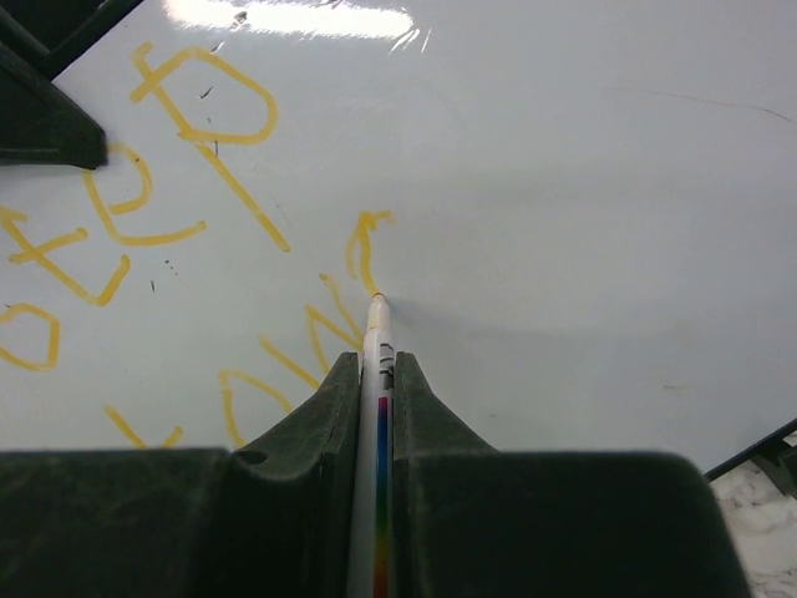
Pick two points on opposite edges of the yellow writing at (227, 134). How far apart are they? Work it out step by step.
True size ≈ 3.2 cm
Edges: (204, 158), (269, 93)
Apparent size = √((269 − 204)² + (158 − 93)²) = 92 px
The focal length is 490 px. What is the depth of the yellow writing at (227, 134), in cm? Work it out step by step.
Depth = focal length × true size / apparent size = 490 × 3.2 / 92 = 17.0 cm
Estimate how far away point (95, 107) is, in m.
0.161
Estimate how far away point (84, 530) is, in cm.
3.2
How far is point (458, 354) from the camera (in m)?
0.214
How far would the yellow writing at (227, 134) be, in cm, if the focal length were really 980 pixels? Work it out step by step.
Depth = focal length × true size / apparent size = 980 × 3.2 / 92 = 34.1 cm
